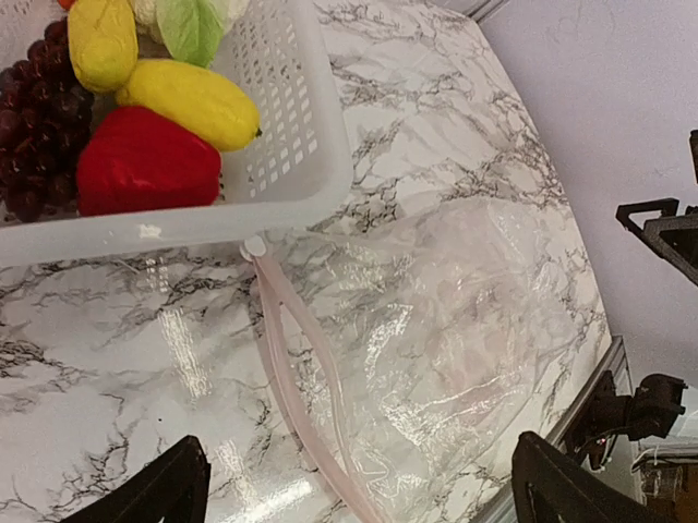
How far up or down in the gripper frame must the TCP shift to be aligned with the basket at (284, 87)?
0.105 m up.

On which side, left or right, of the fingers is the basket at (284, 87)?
Left.

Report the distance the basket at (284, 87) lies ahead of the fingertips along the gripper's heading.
0.194 m.

